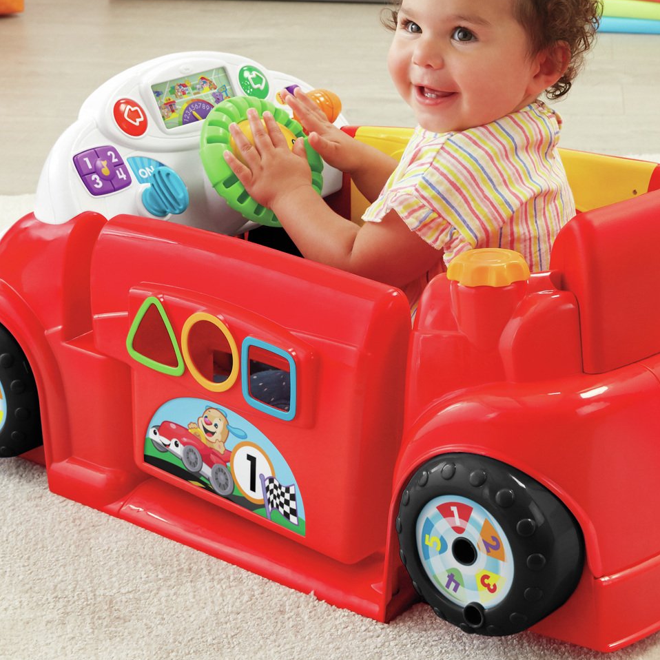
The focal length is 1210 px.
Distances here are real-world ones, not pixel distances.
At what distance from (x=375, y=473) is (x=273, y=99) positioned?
400 mm

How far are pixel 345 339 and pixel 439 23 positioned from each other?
0.22m

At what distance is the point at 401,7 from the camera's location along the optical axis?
83cm

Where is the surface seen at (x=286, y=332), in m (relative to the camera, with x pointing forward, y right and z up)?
(0.79, -0.03, 0.00)

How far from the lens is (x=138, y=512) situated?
921 mm

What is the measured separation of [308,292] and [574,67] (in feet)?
0.92

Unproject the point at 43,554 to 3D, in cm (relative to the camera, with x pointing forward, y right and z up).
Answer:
(89, -20, -16)

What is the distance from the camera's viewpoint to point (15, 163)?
1.65m

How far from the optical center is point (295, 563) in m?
0.85

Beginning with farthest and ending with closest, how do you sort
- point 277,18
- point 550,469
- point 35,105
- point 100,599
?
1. point 277,18
2. point 35,105
3. point 100,599
4. point 550,469

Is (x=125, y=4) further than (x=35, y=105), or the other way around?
(x=125, y=4)

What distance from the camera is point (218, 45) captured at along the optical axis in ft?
7.23

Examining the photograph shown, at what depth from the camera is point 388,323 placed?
2.46ft

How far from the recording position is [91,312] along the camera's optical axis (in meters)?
0.91

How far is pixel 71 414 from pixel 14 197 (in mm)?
656

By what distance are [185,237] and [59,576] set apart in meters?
0.25

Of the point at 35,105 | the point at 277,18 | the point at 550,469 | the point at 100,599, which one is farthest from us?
the point at 277,18

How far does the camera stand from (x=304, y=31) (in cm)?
228

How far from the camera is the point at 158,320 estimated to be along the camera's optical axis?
0.87 m

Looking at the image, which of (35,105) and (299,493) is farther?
(35,105)

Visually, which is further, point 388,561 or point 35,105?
point 35,105

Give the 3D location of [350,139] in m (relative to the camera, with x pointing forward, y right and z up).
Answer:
(1.02, 0.02, 0.16)

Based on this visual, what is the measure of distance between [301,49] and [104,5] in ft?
1.77
